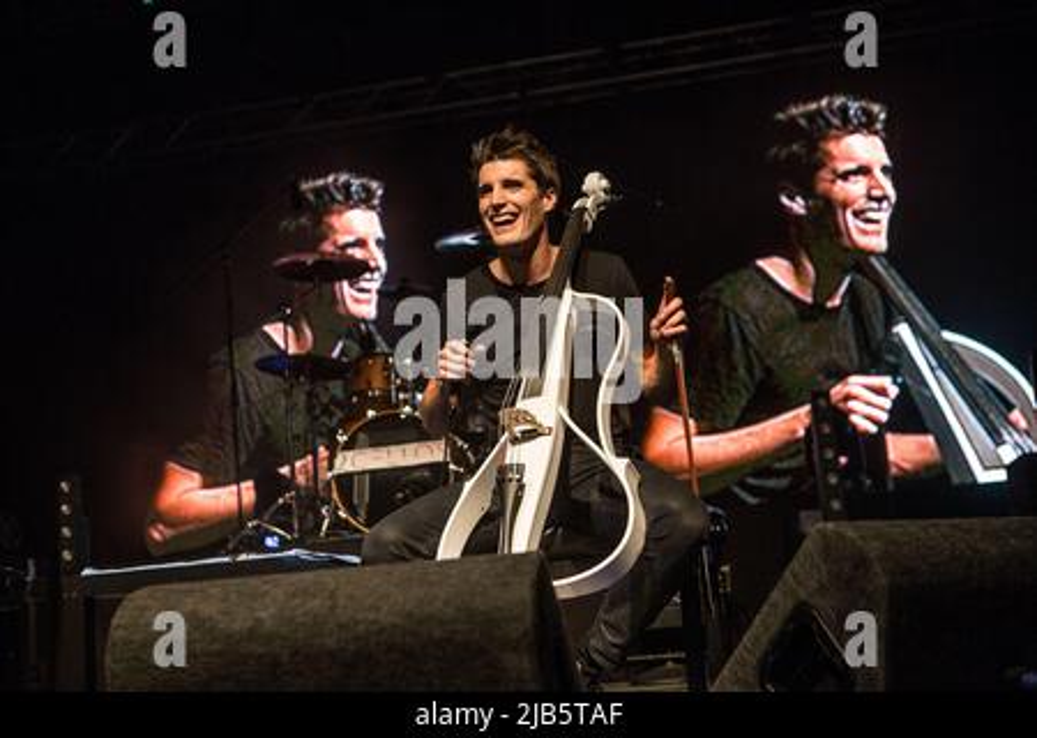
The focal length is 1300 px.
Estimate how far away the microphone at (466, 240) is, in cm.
671.1
